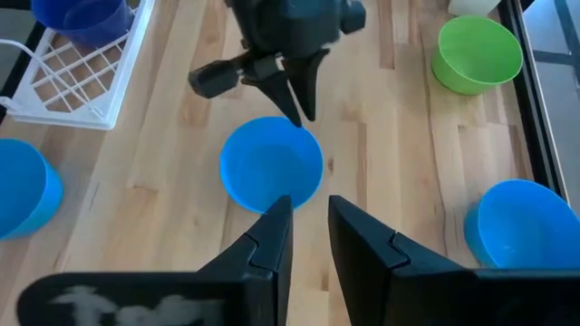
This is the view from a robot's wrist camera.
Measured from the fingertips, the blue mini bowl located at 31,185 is 41 centimeters away.
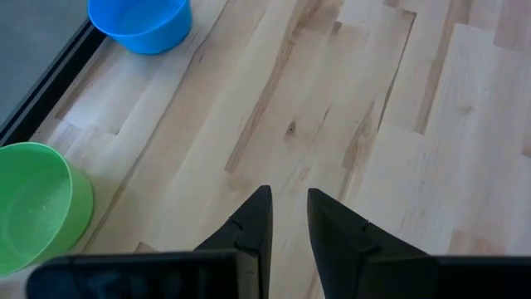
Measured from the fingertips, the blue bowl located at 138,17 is 36 centimeters away.
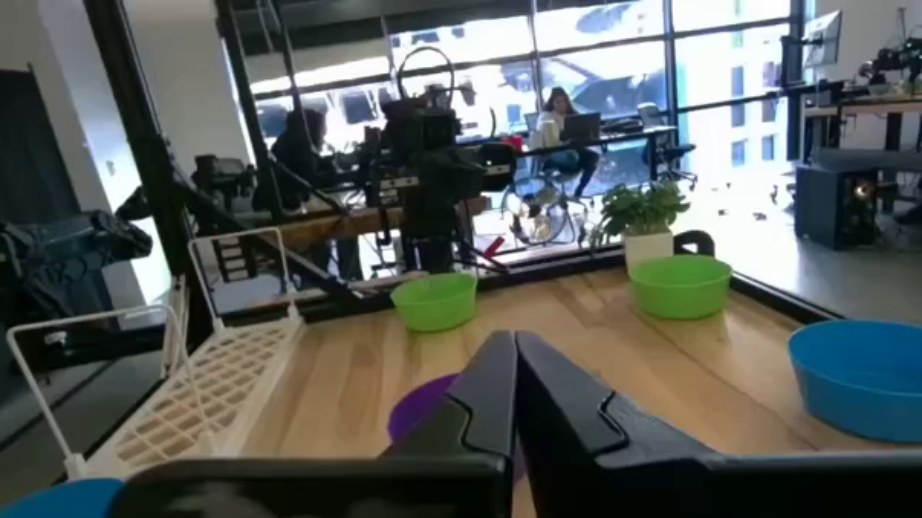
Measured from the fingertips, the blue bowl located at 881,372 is 44 centimeters away.
